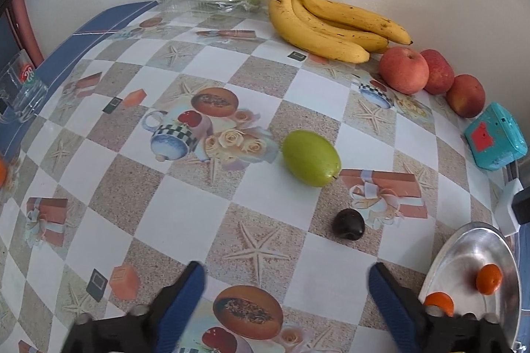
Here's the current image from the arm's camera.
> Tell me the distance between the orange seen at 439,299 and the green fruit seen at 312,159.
0.16 m
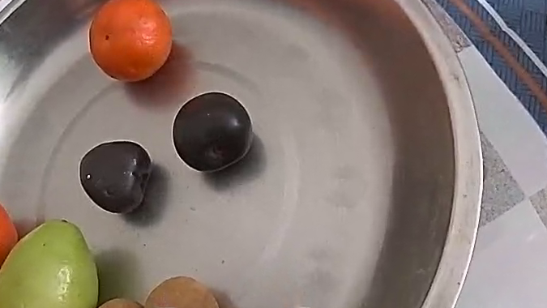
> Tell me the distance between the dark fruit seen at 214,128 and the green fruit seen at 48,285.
0.08 m
